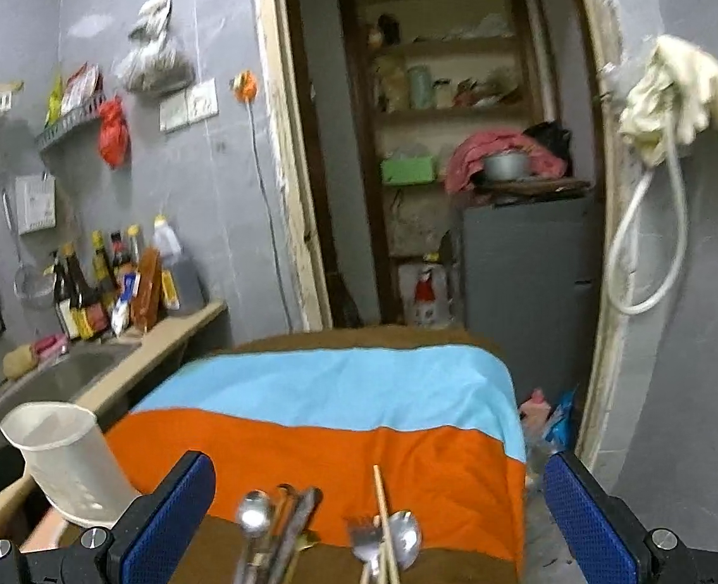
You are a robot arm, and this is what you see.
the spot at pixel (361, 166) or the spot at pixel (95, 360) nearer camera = the spot at pixel (95, 360)
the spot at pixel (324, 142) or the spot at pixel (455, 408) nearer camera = the spot at pixel (455, 408)
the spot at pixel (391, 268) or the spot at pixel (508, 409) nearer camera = the spot at pixel (508, 409)
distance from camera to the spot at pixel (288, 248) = 88.1 cm
